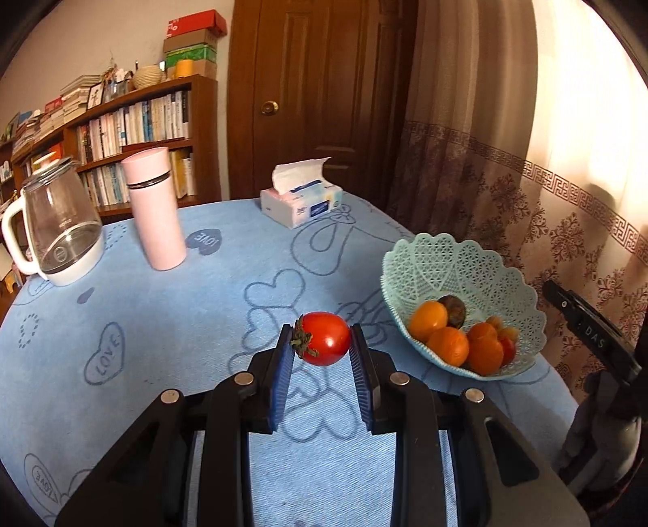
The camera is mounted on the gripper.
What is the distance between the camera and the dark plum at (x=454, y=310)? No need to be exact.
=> 24 cm.
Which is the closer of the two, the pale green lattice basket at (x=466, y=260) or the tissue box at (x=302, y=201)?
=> The pale green lattice basket.
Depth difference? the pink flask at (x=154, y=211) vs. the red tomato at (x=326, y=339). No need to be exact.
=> 14 cm.
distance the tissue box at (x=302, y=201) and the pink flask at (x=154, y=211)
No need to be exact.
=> 23 cm.
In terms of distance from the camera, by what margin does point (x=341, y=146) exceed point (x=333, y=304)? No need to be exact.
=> 78 cm.
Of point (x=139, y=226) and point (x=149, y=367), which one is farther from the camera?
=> Point (x=139, y=226).
